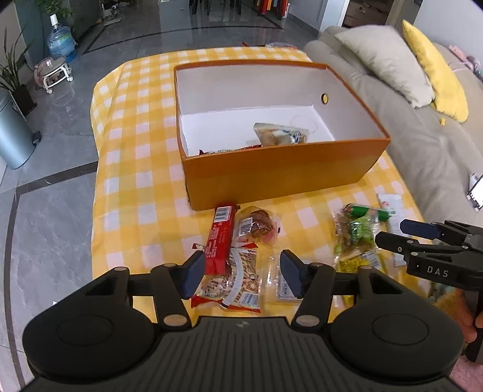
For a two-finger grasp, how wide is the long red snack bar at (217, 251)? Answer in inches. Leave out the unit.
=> 1.0
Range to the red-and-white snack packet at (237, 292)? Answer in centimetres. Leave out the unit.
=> 22.5
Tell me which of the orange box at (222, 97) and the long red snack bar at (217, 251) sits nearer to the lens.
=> long red snack bar
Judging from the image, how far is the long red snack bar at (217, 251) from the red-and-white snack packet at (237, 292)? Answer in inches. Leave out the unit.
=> 1.9
